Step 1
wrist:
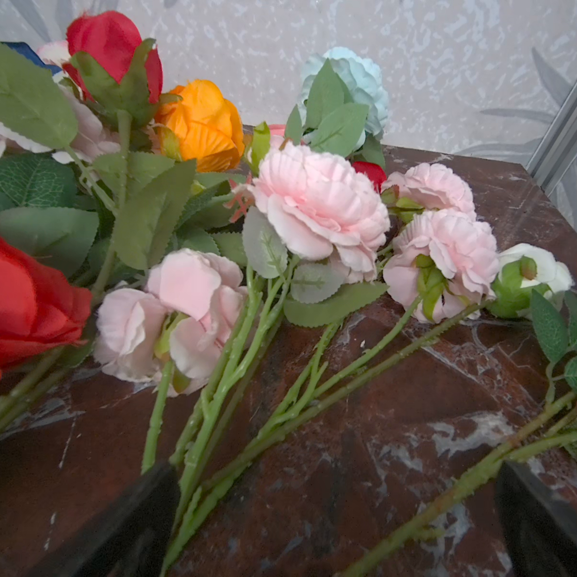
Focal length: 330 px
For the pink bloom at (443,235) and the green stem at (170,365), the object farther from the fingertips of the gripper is the pink bloom.
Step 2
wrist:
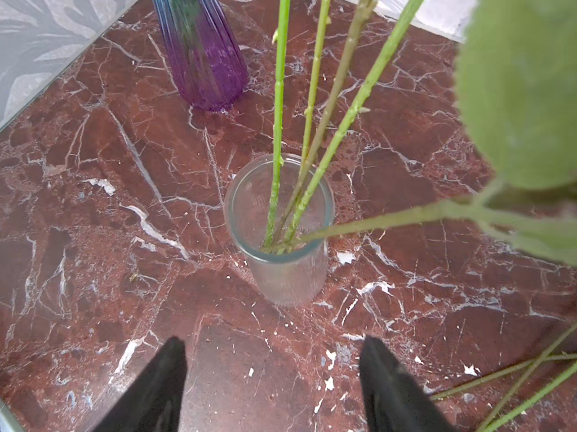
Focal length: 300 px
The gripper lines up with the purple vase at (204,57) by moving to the left.
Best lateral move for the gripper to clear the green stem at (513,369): left.
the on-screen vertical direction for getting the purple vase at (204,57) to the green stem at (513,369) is down
